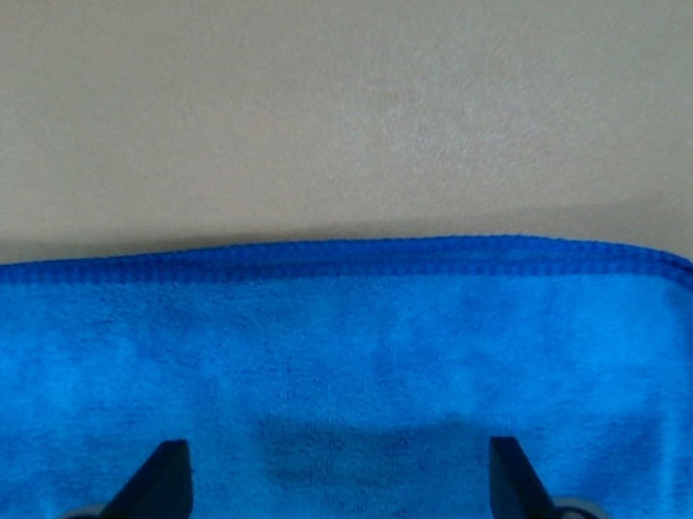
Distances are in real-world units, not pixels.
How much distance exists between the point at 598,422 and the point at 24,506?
0.18 metres

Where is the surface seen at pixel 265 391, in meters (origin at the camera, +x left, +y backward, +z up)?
(0.024, -0.157, -0.040)

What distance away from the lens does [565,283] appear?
14.9 centimetres

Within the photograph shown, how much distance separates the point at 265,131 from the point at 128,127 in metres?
0.04

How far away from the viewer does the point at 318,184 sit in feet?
0.50

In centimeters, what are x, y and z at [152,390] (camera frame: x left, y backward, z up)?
(5.8, -15.9, -3.9)

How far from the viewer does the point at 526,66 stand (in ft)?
0.47

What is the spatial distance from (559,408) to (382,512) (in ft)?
0.21

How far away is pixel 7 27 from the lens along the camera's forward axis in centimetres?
14.8

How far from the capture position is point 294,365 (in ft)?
0.51

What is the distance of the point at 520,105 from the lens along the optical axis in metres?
0.15

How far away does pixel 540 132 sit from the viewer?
14.8 centimetres

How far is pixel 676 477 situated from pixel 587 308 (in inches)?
2.41

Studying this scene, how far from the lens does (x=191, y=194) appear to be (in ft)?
0.51

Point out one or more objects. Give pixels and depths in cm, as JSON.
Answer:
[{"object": "towel", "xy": [345, 339], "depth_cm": 15.4}]
